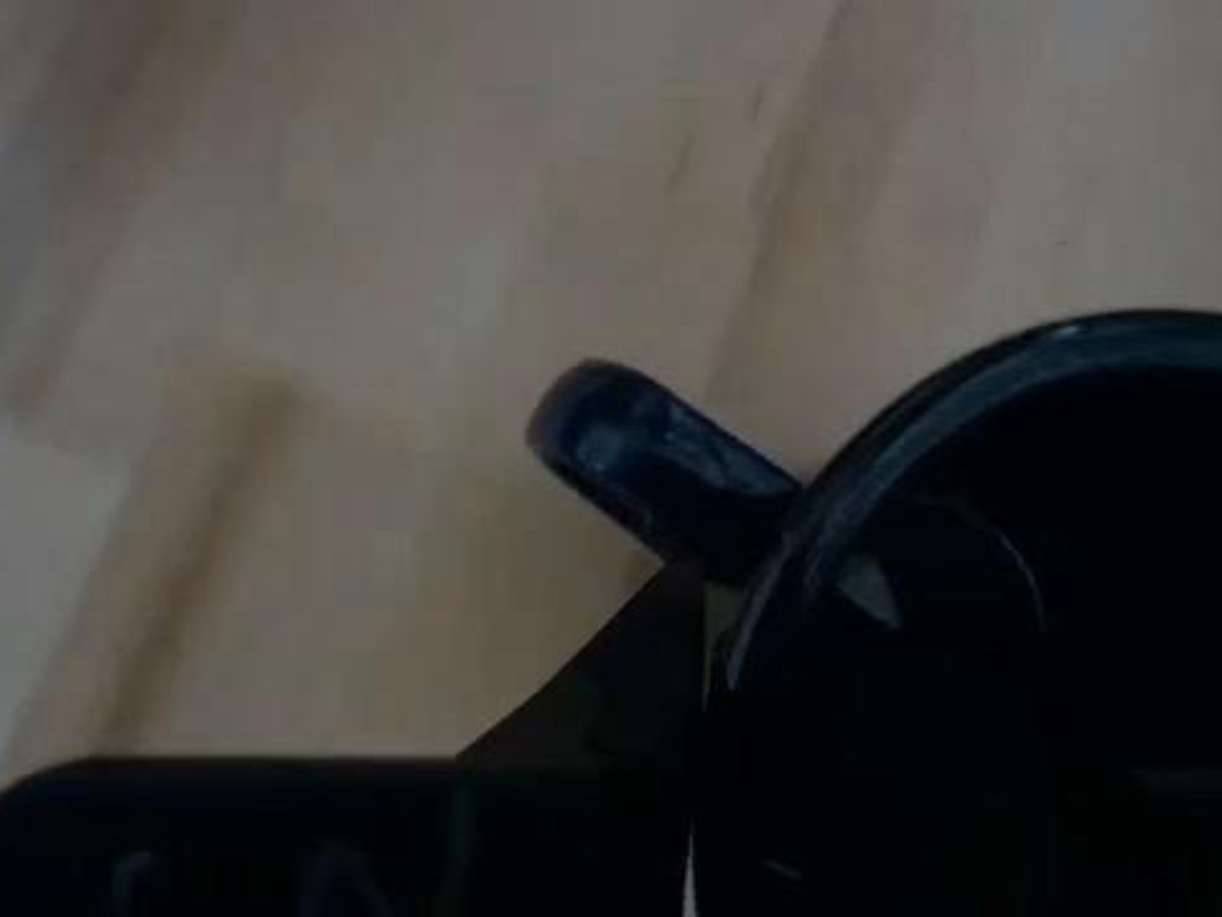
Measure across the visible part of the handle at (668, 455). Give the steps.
Actual span ≈ 1.7 cm
Edges: (621, 523), (699, 412)
Span in pixels = √((699 - 621)² + (523 - 412)²) = 136 px
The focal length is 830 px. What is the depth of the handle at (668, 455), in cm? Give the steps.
Distance = focal length × actual span / span in pixels = 830 × 1.7 / 136 = 10.4 cm
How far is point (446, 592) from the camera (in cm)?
15.6
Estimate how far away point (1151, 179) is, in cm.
19.0
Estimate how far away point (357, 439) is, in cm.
15.6
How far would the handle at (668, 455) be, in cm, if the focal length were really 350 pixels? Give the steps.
Distance = focal length × actual span / span in pixels = 350 × 1.7 / 136 = 4.4 cm
